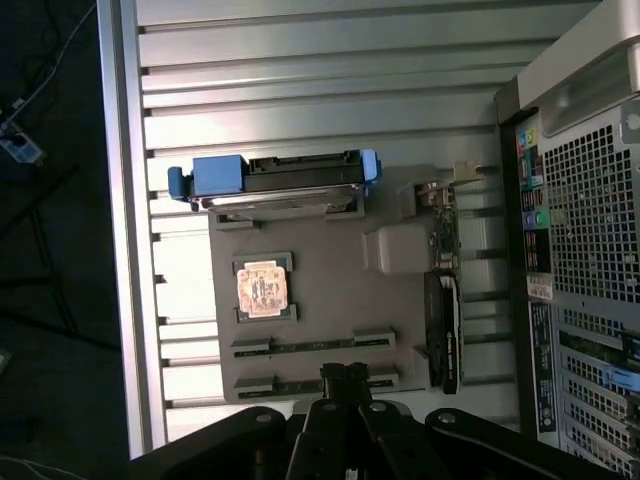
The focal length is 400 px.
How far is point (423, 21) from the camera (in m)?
0.373
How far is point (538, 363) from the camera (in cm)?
35.3
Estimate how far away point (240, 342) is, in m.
0.353
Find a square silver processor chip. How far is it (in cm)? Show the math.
Pixel: (263, 297)
Endpoints: (260, 262), (264, 317)
Apparent size = sqrt((264 - 260)**2 + (317 - 262)**2) = 55 px
Physical size ~ 4.9 cm
Distance from the camera = focal length * physical size / apparent size = 400 * 4.9 / 55 = 35.6 cm
